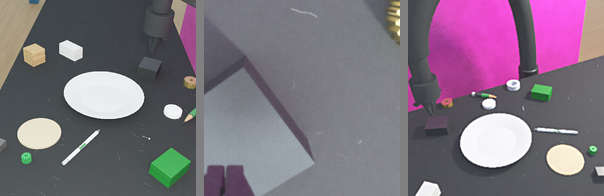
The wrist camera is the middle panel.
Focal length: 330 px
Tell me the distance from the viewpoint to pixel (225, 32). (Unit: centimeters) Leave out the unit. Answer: 20.0
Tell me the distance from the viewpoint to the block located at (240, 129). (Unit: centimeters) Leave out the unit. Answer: 18.7
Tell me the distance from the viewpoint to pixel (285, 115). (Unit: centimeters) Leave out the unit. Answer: 20.8
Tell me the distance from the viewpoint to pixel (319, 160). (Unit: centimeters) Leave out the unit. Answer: 23.6
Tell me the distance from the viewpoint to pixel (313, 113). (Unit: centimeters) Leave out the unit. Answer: 22.4
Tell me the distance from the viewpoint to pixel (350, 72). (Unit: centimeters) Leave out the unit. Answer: 21.8
